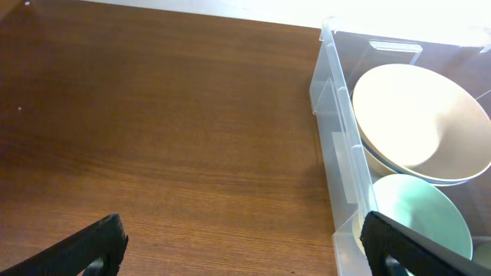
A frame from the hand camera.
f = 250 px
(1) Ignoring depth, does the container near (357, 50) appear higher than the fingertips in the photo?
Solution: Yes.
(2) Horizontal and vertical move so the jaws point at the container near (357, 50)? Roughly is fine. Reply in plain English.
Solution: 19 centimeters right and 2 centimeters up to line up with the container near (357, 50).
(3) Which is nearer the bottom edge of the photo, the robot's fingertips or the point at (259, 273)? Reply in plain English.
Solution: The point at (259, 273) is closer to the bottom edge than the robot's fingertips.
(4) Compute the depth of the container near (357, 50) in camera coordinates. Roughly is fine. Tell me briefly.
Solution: Around 42 centimeters.
